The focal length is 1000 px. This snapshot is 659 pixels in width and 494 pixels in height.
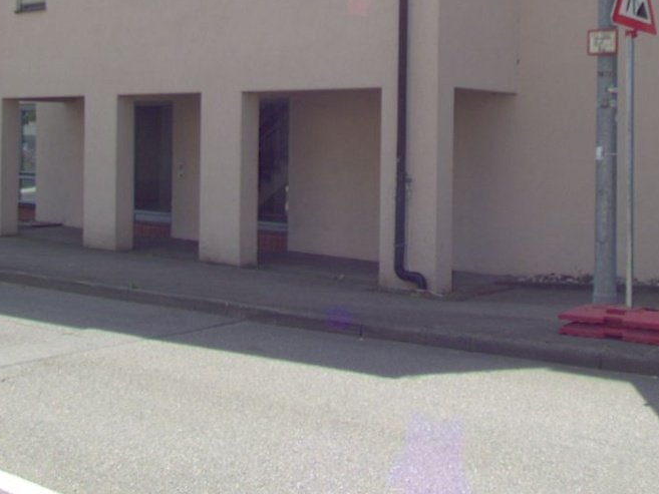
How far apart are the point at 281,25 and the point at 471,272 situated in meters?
3.76

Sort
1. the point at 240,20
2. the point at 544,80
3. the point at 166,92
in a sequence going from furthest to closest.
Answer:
the point at 166,92, the point at 240,20, the point at 544,80

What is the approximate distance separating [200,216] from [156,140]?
3837mm

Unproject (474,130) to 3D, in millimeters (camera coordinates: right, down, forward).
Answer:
(1841, -1428, 12578)

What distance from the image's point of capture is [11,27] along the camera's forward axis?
1606 centimetres

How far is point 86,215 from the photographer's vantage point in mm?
17967

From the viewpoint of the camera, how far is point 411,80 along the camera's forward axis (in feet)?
36.1

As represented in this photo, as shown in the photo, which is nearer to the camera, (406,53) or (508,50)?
(406,53)

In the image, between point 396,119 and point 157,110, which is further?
point 157,110

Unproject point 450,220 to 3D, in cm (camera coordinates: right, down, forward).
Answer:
(136, -29, 1121)

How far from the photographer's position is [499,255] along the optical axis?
41.1 feet

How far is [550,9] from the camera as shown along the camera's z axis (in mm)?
11734

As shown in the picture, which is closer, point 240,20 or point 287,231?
point 240,20

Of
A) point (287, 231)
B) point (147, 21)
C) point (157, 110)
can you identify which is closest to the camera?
point (147, 21)

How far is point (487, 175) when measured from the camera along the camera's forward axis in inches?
493

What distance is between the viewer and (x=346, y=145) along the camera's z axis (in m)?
14.0

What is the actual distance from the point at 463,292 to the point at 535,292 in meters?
0.75

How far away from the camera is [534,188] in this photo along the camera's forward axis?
12.1 metres

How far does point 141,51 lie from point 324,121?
9.09 ft

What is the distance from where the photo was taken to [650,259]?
11.3 m

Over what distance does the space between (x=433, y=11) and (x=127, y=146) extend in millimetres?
5824

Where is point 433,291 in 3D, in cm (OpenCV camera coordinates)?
(108, 43, 1042)

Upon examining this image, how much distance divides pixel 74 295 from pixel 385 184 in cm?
364
